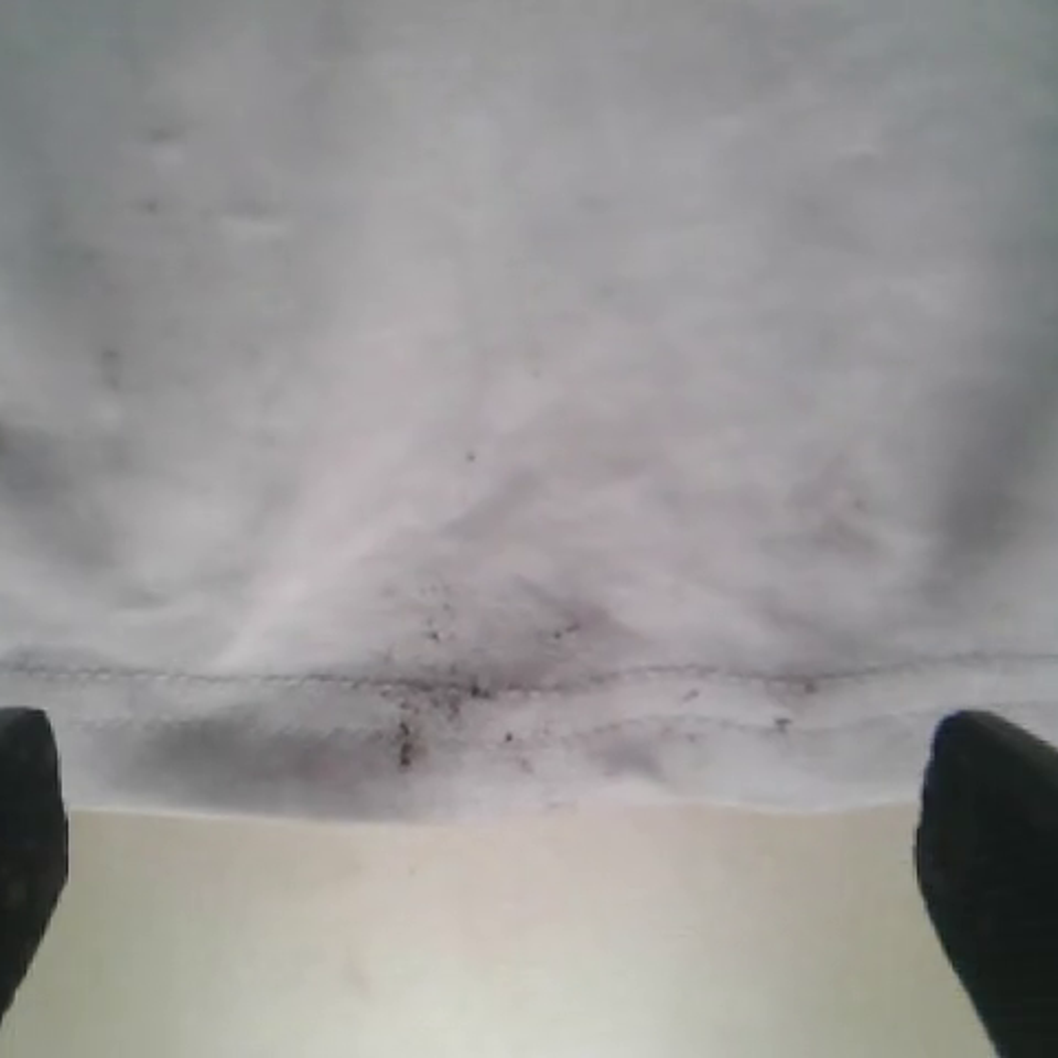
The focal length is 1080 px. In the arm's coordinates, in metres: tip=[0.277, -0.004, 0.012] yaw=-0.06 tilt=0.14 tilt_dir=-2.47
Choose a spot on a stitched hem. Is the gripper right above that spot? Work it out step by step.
Stitched hem: pixel (494, 695)
Spot straight below the gripper: (502, 662)
Error right in the picture ≈ -0.002 m
Error up in the picture ≈ -0.005 m
Picture right, in the arm's axes = (cos(yaw), sin(yaw)) = (cos(-0.06), sin(-0.06)) = (0.998, -0.060)
Picture up, in the arm's axes = (-sin(yaw), cos(yaw)) = (0.060, 0.998)
Move = error right × picture right + error up × picture up = -0.002 × (0.998, -0.060) + (-0.005) × (0.060, 0.998) = (-0.002, -0.005) m
Target = tip + move = (0.277, -0.004) + (-0.002, -0.005) = (0.275, -0.009) m
Length of the move = √((-0.002)² + (-0.005)²) = 0.005 m
Lined up (within 0.02 m)? 0.005 < 0.02, so yes
